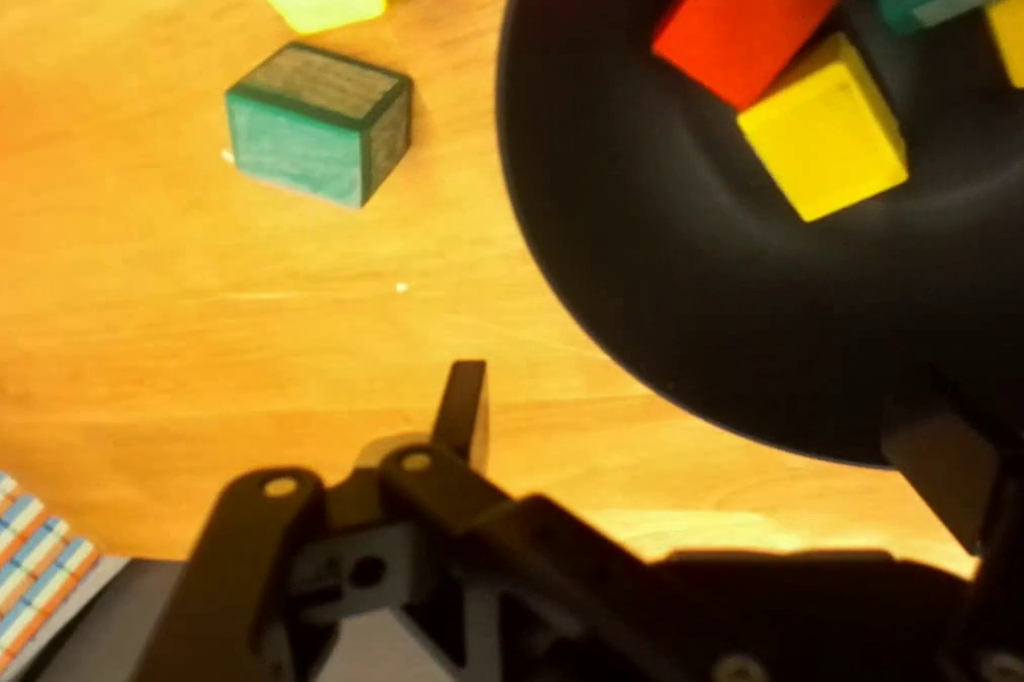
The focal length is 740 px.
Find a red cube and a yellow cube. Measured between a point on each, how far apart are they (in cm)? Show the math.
Red cube: at (747, 29), depth ~ 16.9 cm
Yellow cube: at (826, 129), depth ~ 17.6 cm
Offset in the image plane ~ 2.9 cm
Depth offset = 17.6 - 16.9 = 0.7 cm
Distance = sqrt(offset in the image plane**2 + depth offset**2) = sqrt(2.9**2 + 0.7**2) = 3.0 cm
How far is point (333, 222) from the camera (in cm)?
27.5
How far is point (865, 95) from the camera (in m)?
0.170
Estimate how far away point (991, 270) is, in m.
0.190
